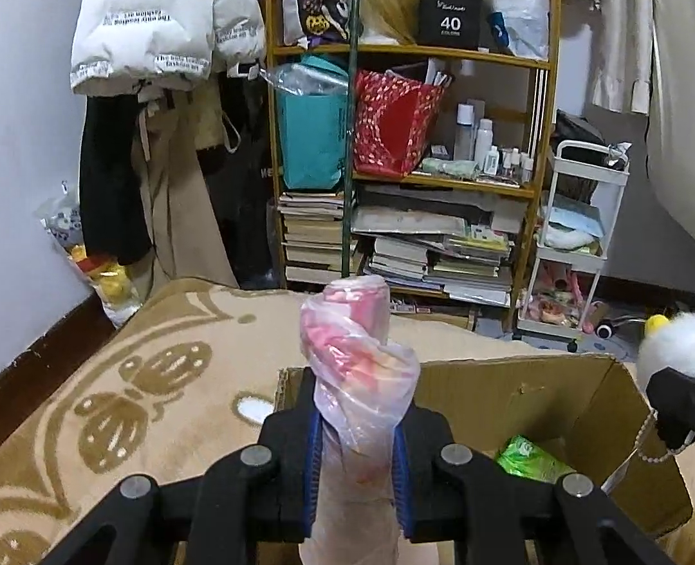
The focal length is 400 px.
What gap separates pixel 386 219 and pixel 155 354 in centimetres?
75.1

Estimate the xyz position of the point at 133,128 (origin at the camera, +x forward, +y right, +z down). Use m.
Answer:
(0.812, -0.522, -0.372)

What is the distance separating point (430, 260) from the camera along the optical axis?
110.0 cm

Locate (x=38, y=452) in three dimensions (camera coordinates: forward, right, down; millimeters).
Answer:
(286, -318, 175)

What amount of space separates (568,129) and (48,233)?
4.552 ft

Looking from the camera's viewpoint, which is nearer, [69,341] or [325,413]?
[325,413]

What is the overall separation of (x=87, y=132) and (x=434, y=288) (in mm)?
1006

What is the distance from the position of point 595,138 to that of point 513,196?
275 millimetres

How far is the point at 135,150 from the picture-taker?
838mm

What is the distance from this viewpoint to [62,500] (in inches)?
9.84

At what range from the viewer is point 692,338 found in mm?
117

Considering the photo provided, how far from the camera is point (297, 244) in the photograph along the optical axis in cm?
108.4

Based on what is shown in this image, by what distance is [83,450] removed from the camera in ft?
0.988

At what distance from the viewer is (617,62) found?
74.3 centimetres

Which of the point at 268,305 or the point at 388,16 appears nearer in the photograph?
the point at 268,305

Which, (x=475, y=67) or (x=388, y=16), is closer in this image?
(x=388, y=16)

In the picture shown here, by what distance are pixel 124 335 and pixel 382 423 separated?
1.582ft

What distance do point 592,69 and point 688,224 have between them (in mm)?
551

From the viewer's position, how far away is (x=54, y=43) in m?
0.725

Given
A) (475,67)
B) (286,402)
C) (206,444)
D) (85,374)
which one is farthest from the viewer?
(475,67)

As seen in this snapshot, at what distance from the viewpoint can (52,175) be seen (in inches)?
33.84

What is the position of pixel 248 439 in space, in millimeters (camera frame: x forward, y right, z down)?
(316, -86, 135)

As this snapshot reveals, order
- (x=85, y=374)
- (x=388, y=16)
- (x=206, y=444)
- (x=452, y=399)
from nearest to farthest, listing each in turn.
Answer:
(x=452, y=399) → (x=206, y=444) → (x=85, y=374) → (x=388, y=16)
